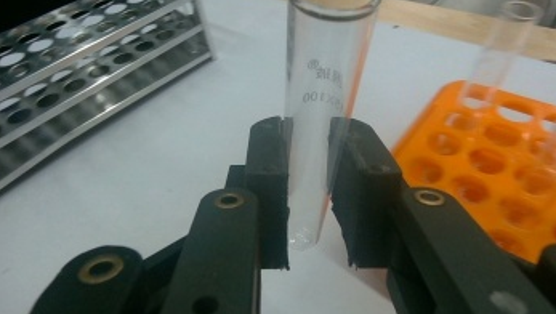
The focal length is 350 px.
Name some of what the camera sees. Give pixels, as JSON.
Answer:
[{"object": "clear glass test tube", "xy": [322, 95]}]

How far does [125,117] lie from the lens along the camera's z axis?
1.040ft

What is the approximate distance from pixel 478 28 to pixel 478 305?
1.355 ft

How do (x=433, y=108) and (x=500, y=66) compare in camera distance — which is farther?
(x=433, y=108)

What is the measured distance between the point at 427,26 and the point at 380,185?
381 millimetres

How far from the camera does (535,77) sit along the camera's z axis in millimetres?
283

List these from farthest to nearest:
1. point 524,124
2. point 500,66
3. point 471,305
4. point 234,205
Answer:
point 524,124 → point 500,66 → point 234,205 → point 471,305

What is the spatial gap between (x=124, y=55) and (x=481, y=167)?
29.2 cm

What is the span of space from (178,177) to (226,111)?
0.076 m

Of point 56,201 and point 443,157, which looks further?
point 56,201

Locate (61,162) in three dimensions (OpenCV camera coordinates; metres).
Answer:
(-0.179, 0.005, 0.288)

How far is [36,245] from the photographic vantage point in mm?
236

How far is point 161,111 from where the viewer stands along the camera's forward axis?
0.317 metres

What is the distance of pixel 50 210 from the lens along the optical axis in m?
0.255

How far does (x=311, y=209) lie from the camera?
0.319 ft

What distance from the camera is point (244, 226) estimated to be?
0.067m

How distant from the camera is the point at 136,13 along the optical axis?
0.297 meters

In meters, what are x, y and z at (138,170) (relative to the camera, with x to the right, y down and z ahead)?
(-0.108, 0.010, 0.270)
